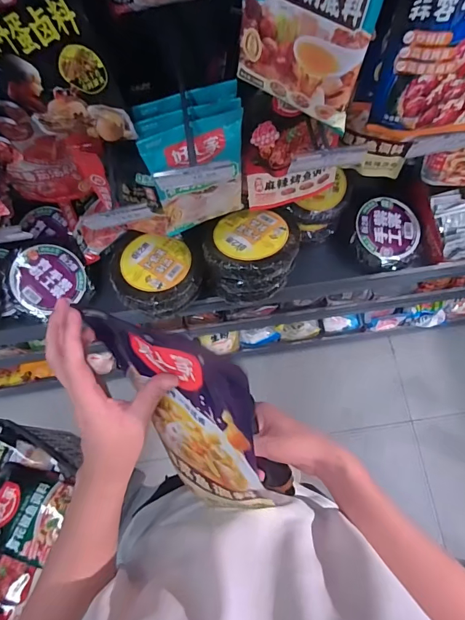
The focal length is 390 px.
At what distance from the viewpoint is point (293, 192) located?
2.603 ft

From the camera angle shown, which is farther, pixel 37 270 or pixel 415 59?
pixel 37 270

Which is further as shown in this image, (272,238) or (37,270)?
(37,270)

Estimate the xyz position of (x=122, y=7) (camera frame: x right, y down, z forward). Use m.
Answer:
(-0.152, -0.416, 0.543)

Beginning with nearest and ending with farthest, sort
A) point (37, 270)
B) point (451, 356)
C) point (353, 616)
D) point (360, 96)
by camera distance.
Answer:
point (353, 616), point (360, 96), point (37, 270), point (451, 356)

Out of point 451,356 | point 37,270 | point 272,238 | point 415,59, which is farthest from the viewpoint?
point 451,356

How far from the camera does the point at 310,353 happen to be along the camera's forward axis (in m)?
1.617

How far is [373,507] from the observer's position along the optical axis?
0.422 meters

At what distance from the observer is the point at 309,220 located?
0.987 m

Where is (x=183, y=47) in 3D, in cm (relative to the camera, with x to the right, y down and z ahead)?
(-9.1, -48.8, 73.2)

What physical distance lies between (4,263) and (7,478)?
539 millimetres

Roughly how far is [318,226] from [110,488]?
812mm

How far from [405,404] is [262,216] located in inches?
42.20

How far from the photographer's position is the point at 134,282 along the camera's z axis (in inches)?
34.11

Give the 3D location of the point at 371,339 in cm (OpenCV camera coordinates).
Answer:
(56.6, 11.9, 161.1)

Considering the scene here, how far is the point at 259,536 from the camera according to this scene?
0.370 m

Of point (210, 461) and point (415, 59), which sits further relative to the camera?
point (415, 59)

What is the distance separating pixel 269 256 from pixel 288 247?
0.152ft

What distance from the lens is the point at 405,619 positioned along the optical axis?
0.265m

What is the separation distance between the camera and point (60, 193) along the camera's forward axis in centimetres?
89.4

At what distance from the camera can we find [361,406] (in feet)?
5.181

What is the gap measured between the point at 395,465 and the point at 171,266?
1210mm

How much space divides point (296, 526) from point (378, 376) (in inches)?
51.05
